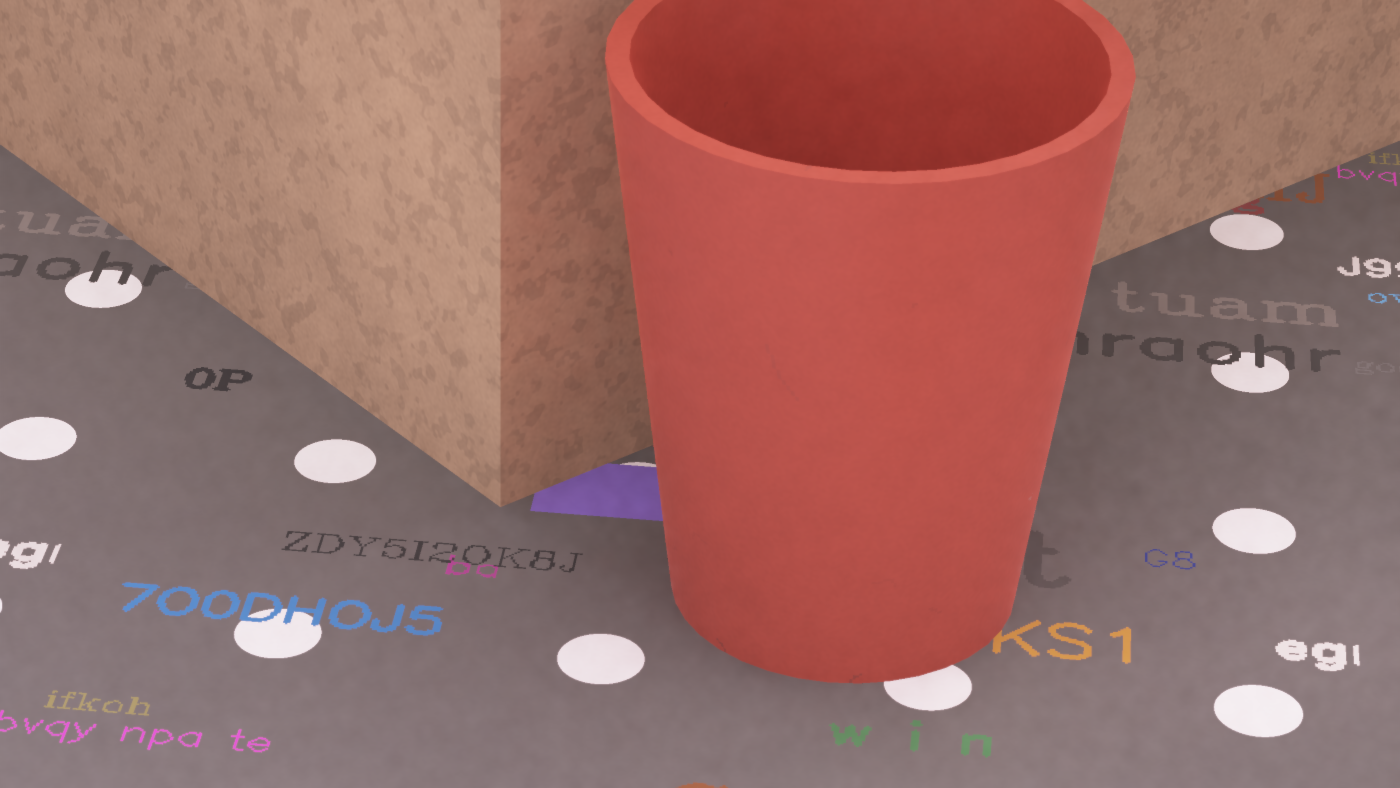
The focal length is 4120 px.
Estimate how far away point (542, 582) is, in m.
0.550
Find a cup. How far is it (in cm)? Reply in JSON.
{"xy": [858, 305], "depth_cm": 49.4}
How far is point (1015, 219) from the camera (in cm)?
49.2
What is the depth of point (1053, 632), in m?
0.543
